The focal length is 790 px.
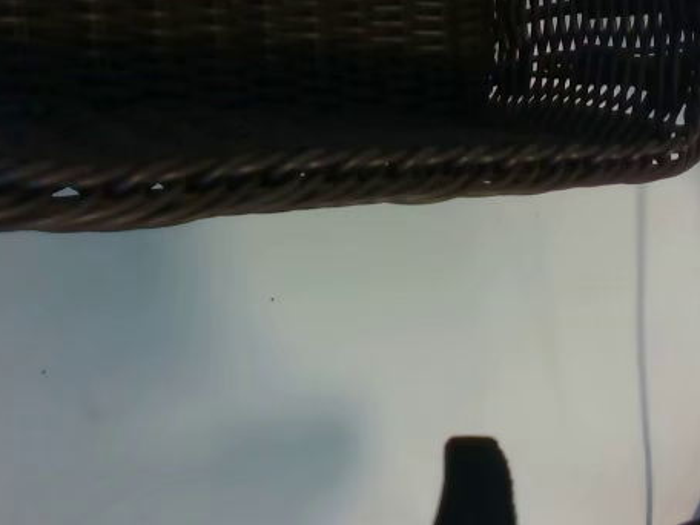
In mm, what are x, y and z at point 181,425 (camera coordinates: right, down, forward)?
(-63, 61, 306)

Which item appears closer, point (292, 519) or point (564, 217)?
point (292, 519)

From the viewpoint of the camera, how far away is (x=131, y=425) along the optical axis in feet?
0.967

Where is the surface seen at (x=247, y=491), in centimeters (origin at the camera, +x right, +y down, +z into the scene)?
(-4.0, 9.1, 32.4)

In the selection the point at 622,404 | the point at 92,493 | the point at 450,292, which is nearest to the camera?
the point at 92,493

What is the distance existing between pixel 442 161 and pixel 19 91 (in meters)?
0.132

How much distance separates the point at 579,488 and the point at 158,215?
0.331 metres

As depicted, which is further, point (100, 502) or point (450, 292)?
point (450, 292)

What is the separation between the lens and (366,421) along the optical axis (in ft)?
1.171

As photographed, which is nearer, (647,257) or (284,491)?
(284,491)

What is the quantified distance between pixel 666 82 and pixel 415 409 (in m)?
0.179

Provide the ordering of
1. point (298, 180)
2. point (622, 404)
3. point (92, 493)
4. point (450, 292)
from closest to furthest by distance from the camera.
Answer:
point (298, 180)
point (92, 493)
point (450, 292)
point (622, 404)

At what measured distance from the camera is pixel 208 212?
205mm

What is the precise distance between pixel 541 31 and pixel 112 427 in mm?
232

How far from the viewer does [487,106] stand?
34.7cm

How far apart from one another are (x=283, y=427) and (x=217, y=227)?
0.087m

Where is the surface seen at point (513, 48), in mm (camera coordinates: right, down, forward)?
(71, -93, 343)

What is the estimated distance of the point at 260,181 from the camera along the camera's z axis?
0.694 feet

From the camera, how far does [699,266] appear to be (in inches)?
19.61

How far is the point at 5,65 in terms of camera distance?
9.66 inches

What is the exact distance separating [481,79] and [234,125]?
13.2 cm

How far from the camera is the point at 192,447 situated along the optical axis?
1.015 ft

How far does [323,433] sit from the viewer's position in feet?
1.129
